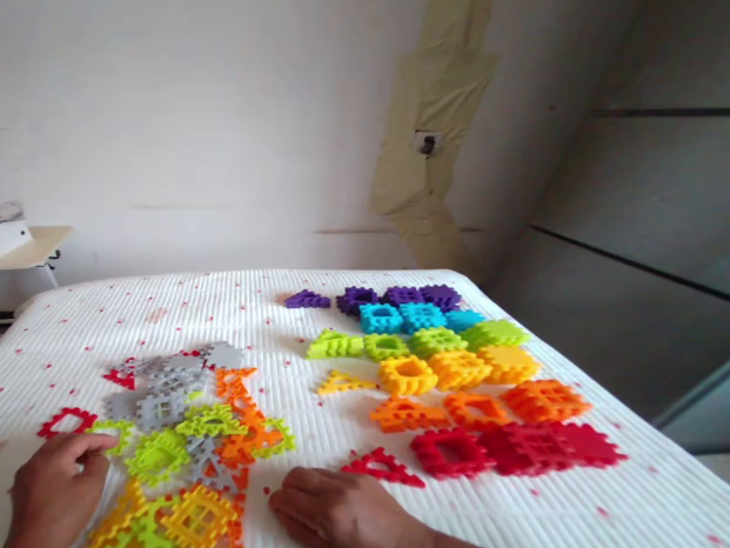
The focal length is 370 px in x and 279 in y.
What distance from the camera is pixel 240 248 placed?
4.745 feet

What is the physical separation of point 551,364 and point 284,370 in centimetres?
35.5

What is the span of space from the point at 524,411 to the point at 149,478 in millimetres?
407

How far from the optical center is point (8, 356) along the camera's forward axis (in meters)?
0.403

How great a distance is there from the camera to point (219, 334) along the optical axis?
1.762ft

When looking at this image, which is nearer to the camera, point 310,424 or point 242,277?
point 310,424

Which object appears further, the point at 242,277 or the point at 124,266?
the point at 124,266

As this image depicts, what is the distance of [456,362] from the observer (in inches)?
19.53

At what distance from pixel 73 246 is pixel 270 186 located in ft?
2.643

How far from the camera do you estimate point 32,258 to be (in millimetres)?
876

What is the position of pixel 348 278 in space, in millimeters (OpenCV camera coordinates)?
(-37, 11, 761)

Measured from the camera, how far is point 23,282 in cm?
113.4

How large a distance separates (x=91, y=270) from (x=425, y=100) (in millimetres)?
1350

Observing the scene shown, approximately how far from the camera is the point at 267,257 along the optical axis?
1465 millimetres

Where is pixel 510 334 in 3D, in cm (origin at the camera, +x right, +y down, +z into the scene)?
(17.7, 10.7, 56.0)

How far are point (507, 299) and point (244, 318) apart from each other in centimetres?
119.2

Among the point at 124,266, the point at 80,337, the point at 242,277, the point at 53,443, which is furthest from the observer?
the point at 124,266

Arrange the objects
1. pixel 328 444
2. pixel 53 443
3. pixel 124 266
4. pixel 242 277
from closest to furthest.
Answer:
1. pixel 53 443
2. pixel 328 444
3. pixel 242 277
4. pixel 124 266

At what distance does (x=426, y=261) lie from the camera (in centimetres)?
161.1

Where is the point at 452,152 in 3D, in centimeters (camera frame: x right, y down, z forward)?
(25.4, -51.8, 138.4)

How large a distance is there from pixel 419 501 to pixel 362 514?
97mm

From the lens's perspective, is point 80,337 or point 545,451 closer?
point 545,451

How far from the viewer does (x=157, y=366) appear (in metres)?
0.434
